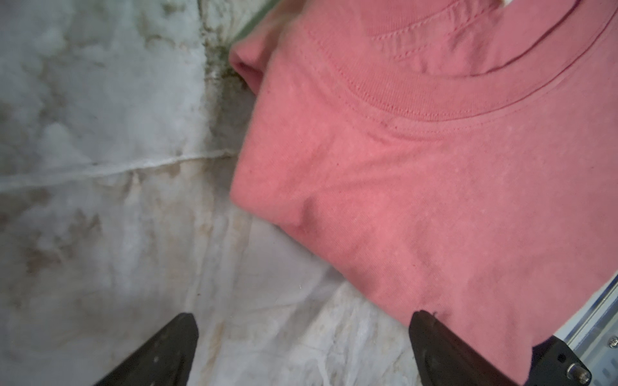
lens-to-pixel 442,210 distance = 126 mm
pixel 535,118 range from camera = 131 mm
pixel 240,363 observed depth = 122 mm
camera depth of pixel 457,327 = 144 mm
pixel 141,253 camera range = 102 mm
